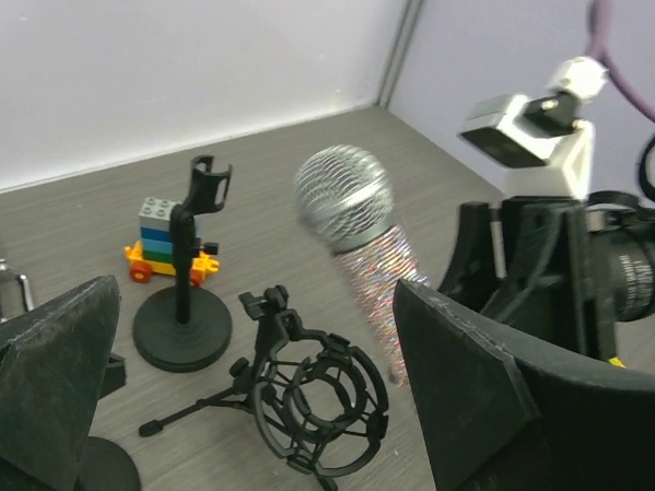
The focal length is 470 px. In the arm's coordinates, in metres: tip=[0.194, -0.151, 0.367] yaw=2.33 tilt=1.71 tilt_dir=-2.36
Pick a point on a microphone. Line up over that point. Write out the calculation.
Microphone: pixel (342, 179)
Where the gripper would land: below the image
Gap right in the image: about 0.044 m
Gap up in the image: about 0.090 m
Image right, in the arm's axes = (cos(yaw), sin(yaw)) = (cos(2.33), sin(2.33)) = (-0.688, 0.725)
Image up, in the arm's axes = (-sin(yaw), cos(yaw)) = (-0.725, -0.688)
Move = gap right * image right + gap up * image up = 0.044 * (-0.688, 0.725) + 0.090 * (-0.725, -0.688) = (-0.096, -0.030) m
Goal = tip + move = (0.194, -0.151) + (-0.096, -0.030) = (0.098, -0.181) m
Length of the move = sqrt((-0.096)^2 + (-0.030)^2) = 0.101 m
Lined up to begin with (within 0.02 m)? 0.101 >= 0.02, so no
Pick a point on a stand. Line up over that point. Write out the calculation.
Stand: pixel (180, 329)
Where the gripper would land: below the image
Gap right in the image: about -0.050 m
Gap up in the image: about 0.224 m
Image right, in the arm's axes = (cos(yaw), sin(yaw)) = (cos(2.33), sin(2.33)) = (-0.688, 0.725)
Image up, in the arm's axes = (-sin(yaw), cos(yaw)) = (-0.725, -0.688)
Move = gap right * image right + gap up * image up = -0.050 * (-0.688, 0.725) + 0.224 * (-0.725, -0.688) = (-0.128, -0.190) m
Goal = tip + move = (0.194, -0.151) + (-0.128, -0.190) = (0.066, -0.341) m
Length of the move = sqrt((-0.128)^2 + (-0.190)^2) = 0.229 m
Lined up to begin with (within 0.02 m)? 0.229 >= 0.02, so no
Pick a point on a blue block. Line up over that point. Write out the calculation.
Blue block: pixel (152, 245)
Where the gripper would land: below the image
Gap right in the image: about -0.096 m
Gap up in the image: about 0.312 m
Image right, in the arm's axes = (cos(yaw), sin(yaw)) = (cos(2.33), sin(2.33)) = (-0.688, 0.725)
Image up, in the arm's axes = (-sin(yaw), cos(yaw)) = (-0.725, -0.688)
Move = gap right * image right + gap up * image up = -0.096 * (-0.688, 0.725) + 0.312 * (-0.725, -0.688) = (-0.160, -0.284) m
Goal = tip + move = (0.194, -0.151) + (-0.160, -0.284) = (0.034, -0.435) m
Length of the move = sqrt((-0.160)^2 + (-0.284)^2) = 0.326 m
Lined up to begin with (within 0.02 m)? 0.326 >= 0.02, so no
